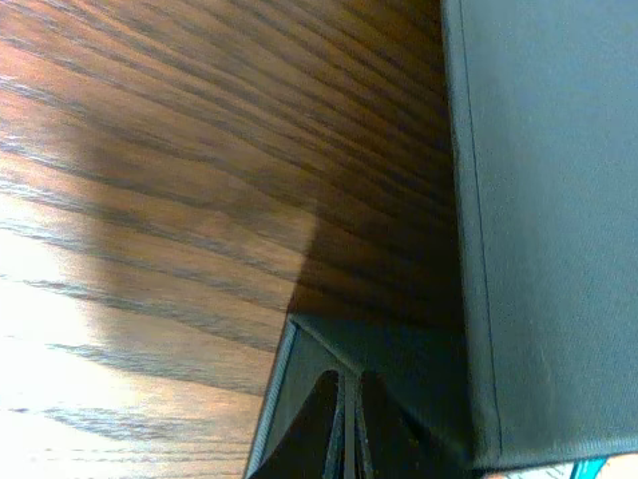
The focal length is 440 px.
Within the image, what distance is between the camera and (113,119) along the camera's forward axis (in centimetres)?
11.0

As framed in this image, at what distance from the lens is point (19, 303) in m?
0.110

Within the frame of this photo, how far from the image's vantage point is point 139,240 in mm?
118

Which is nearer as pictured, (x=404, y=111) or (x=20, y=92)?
(x=20, y=92)

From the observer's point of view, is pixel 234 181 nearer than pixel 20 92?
No

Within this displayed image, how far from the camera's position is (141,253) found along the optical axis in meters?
0.119

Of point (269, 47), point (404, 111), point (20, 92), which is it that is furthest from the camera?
point (404, 111)

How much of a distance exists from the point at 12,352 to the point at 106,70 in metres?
0.073

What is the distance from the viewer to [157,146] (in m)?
0.115

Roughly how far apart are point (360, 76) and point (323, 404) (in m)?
0.102

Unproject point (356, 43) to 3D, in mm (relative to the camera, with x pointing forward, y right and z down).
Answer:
(134, 12, -61)

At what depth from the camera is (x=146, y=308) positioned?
12.2 cm

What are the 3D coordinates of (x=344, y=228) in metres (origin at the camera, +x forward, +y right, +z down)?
(0.145, 0.009, -0.004)

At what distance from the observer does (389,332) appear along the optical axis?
15.0 cm

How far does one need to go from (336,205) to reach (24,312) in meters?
0.089

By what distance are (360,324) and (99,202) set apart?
3.48 inches

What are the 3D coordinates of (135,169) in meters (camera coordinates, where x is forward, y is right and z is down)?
(0.114, -0.047, -0.018)

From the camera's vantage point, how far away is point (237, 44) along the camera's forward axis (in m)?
0.119

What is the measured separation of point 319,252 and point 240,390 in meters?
0.051

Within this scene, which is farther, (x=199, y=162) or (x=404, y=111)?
(x=404, y=111)

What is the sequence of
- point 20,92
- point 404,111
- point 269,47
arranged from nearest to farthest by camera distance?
point 20,92, point 269,47, point 404,111

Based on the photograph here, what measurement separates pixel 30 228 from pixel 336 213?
0.083m

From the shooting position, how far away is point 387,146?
0.146 m
